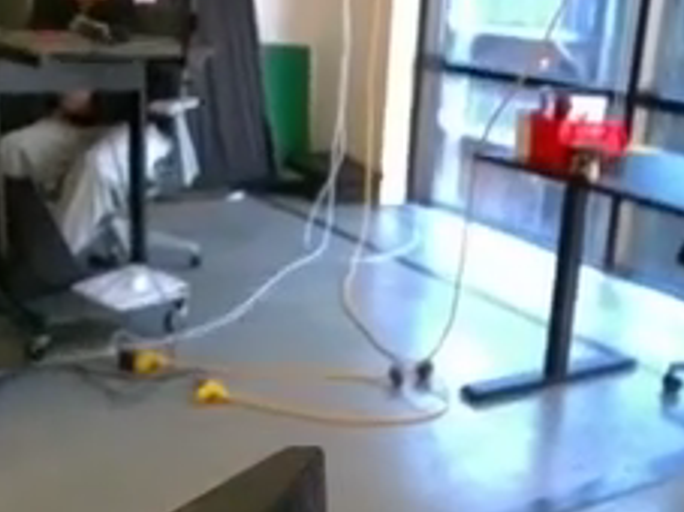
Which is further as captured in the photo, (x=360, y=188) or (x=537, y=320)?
(x=360, y=188)

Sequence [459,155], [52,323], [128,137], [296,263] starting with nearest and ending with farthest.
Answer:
[52,323] → [128,137] → [296,263] → [459,155]

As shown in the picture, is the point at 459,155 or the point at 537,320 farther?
the point at 459,155

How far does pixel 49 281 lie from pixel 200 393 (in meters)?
0.76

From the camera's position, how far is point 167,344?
3302mm

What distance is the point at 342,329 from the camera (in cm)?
354.6

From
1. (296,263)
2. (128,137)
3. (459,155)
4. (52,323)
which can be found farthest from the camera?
(459,155)

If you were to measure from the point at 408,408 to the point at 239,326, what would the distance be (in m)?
0.83

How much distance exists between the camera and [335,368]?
3.18 metres

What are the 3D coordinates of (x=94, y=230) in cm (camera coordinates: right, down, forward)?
(-84.9, -8.2, 358.6)

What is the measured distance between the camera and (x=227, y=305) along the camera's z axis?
3.70m

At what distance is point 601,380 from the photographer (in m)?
3.20

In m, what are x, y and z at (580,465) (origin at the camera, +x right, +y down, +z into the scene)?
(0.660, 0.580, 2.612)

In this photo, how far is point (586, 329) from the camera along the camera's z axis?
3602mm

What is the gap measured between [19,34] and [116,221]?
833 mm

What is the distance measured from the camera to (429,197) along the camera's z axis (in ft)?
17.52

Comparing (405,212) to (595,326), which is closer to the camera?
(595,326)

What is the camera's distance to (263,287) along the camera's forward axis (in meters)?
3.96

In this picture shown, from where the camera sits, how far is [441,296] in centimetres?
395.4

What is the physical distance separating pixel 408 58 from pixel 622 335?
88.46 inches

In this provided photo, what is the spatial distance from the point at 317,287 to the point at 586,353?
3.821ft

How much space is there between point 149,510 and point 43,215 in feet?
4.69

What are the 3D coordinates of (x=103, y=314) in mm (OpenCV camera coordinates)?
(-757, 197, 3294)
